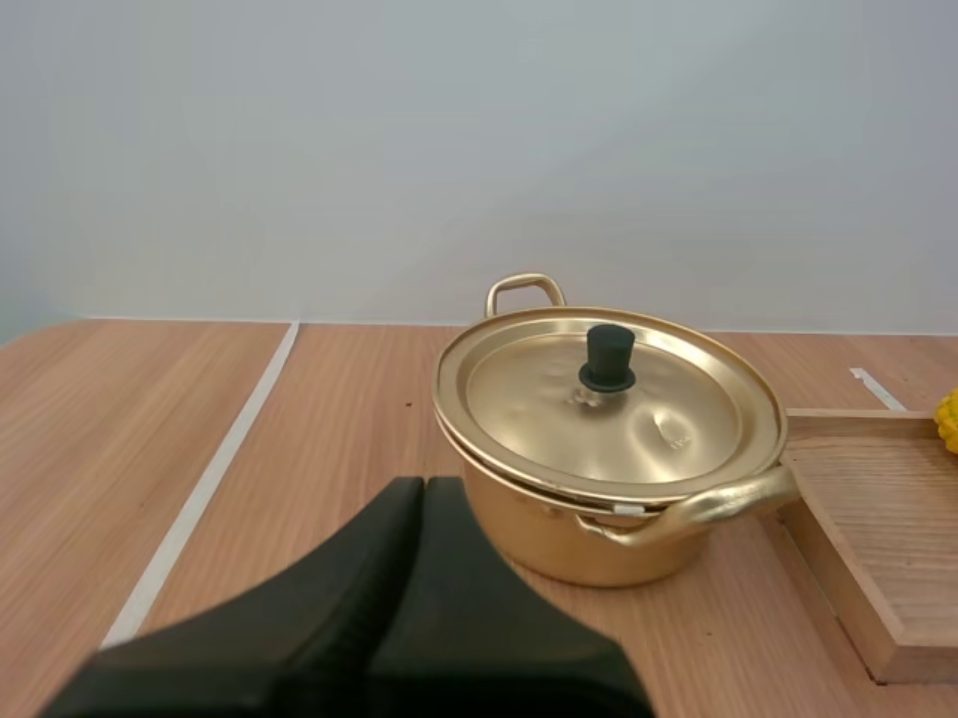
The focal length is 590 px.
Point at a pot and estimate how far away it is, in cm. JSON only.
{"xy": [614, 434], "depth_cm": 25.5}
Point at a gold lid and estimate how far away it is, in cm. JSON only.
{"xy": [696, 425], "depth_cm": 26.5}
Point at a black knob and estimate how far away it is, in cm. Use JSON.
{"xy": [609, 343], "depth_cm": 27.1}
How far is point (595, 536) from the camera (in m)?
0.234
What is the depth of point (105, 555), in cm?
28.0
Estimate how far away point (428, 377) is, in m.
0.428
